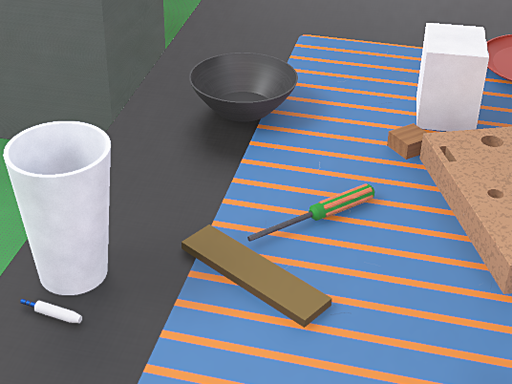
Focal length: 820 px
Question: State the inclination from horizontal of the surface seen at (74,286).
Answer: 84°

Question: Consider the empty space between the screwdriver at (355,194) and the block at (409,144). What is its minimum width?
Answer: 7 cm

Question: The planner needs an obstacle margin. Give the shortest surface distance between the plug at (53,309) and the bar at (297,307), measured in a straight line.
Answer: 10 cm

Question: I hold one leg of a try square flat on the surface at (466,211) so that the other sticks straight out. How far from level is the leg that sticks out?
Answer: 0°

